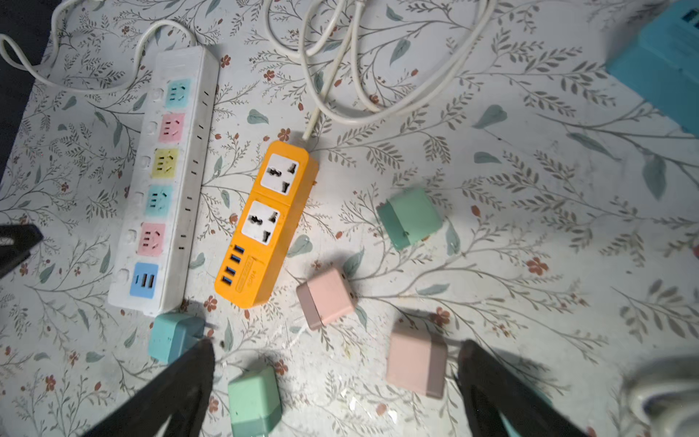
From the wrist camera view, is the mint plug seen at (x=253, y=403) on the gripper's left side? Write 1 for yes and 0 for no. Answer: 1
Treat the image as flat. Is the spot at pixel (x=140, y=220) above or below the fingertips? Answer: Above.
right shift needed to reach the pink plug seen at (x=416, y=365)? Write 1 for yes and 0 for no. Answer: 1
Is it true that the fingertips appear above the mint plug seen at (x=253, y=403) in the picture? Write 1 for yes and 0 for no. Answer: 1.
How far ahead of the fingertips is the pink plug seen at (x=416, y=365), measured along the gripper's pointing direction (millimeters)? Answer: 64 millimeters.
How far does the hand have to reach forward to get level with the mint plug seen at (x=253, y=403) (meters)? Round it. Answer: Roughly 0.07 meters.
